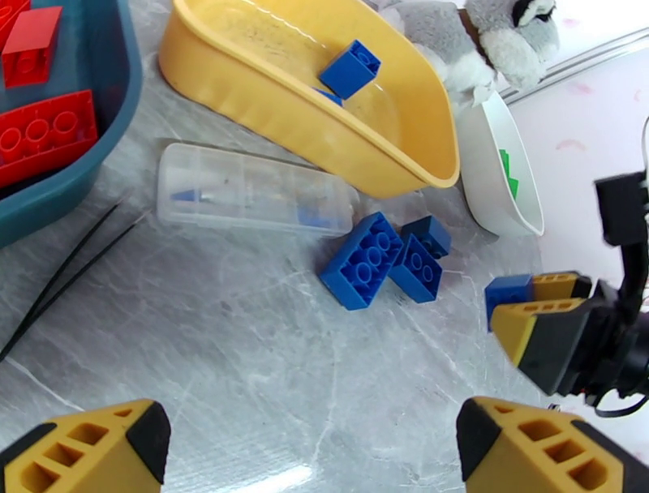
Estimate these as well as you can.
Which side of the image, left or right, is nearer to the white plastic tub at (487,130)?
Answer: right
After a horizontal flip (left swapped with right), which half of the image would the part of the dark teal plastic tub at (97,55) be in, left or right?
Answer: right
